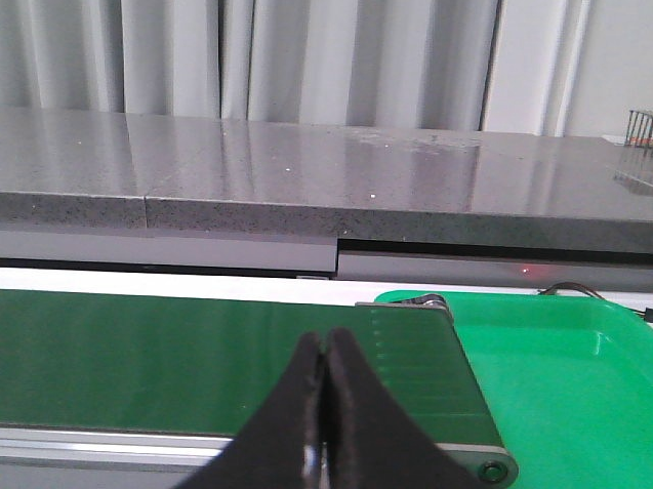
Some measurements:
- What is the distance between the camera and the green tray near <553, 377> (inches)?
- Roughly 17.8 inches from the viewpoint.
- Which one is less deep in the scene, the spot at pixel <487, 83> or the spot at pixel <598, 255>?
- It's the spot at pixel <598, 255>.
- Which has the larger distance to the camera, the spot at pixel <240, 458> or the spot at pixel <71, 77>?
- Probably the spot at pixel <71, 77>.
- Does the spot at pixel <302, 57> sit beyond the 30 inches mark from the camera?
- yep
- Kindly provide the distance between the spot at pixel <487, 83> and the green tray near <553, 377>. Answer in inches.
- That's roughly 33.4 inches.
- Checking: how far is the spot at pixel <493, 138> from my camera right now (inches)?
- The depth is 42.1 inches.
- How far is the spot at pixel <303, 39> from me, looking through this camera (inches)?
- Around 43.6 inches.
